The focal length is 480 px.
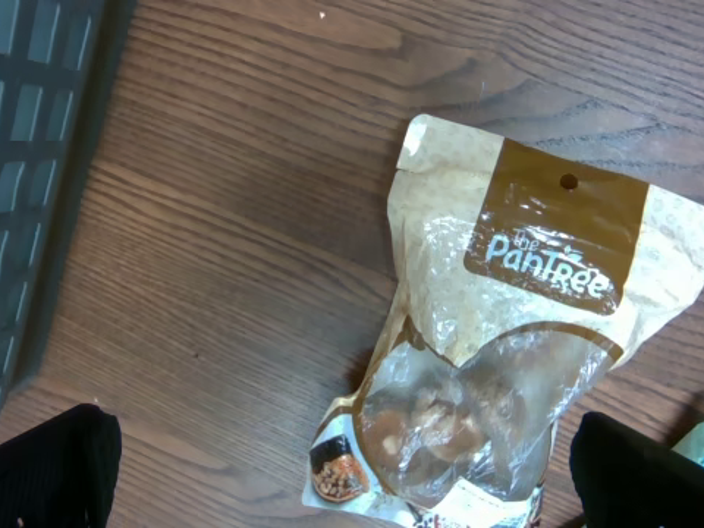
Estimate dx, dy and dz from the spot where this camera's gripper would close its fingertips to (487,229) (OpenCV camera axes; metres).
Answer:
(0.065, -0.050, 0.124)

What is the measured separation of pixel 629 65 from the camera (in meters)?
0.230

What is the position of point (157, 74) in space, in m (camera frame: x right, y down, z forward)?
(-0.113, -0.110, 0.272)

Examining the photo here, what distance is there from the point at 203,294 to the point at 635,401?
25.5cm

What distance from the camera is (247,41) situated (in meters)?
0.259

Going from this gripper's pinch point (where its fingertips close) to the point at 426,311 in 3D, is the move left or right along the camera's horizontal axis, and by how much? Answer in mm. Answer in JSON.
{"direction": "right", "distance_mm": 40}

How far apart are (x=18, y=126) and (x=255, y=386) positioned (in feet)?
0.620

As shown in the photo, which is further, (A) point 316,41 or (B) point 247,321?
(B) point 247,321

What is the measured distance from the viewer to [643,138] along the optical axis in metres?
0.235

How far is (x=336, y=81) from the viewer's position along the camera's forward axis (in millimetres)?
255

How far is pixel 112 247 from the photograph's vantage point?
0.982 ft

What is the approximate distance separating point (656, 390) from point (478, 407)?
104 mm

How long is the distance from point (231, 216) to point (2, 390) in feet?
0.583

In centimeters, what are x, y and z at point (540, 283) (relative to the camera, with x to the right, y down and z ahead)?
(8.6, 0.9, 21.8)

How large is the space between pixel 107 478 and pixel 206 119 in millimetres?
220

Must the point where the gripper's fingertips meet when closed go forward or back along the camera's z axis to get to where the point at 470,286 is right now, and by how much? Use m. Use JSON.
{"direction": "forward", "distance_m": 0.134}

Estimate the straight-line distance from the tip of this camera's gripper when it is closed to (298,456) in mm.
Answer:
230

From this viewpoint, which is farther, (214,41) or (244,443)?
(244,443)

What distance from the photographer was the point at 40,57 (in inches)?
7.94

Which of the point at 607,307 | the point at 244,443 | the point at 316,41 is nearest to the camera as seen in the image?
the point at 607,307

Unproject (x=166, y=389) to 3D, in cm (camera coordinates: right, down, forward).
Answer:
(-12.4, 8.4, 31.3)

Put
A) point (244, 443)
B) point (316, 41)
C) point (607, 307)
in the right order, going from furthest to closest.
point (244, 443)
point (316, 41)
point (607, 307)

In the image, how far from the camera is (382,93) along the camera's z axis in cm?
25.2

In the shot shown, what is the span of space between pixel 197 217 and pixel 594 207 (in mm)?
213

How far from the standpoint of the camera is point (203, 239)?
0.287m

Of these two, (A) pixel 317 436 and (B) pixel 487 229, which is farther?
(A) pixel 317 436

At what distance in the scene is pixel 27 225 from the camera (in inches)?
9.46
